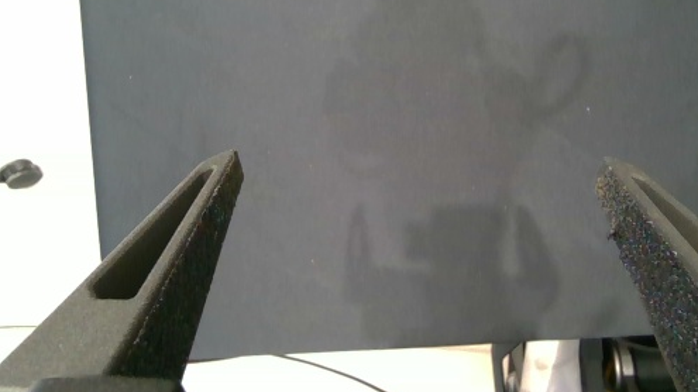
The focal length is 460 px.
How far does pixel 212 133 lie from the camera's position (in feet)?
1.075

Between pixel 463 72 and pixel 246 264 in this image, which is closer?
pixel 463 72

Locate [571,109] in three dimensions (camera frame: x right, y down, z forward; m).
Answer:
(0.140, -0.054, 0.276)

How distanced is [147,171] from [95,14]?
124 millimetres

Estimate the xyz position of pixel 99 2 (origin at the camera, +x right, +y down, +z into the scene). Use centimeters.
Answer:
(-18.4, -14.4, 34.5)

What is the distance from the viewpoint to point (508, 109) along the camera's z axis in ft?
0.933

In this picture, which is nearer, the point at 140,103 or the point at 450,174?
the point at 450,174

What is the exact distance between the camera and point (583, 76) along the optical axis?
0.274m

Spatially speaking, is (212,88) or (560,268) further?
(212,88)

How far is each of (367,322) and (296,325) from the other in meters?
0.049

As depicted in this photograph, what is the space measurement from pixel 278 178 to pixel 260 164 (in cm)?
1.7

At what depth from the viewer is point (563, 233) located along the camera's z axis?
27.8 cm

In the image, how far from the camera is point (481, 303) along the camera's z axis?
0.290 meters

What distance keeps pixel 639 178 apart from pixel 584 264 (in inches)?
7.46

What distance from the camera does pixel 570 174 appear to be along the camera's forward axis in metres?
0.277

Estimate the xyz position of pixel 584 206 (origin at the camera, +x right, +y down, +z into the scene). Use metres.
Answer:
(0.147, 0.007, 0.275)

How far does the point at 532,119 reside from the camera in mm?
281

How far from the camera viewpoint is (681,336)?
0.085m

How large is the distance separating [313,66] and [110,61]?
0.505ft

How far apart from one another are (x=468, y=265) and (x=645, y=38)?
179 mm

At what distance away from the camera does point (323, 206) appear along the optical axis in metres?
0.312
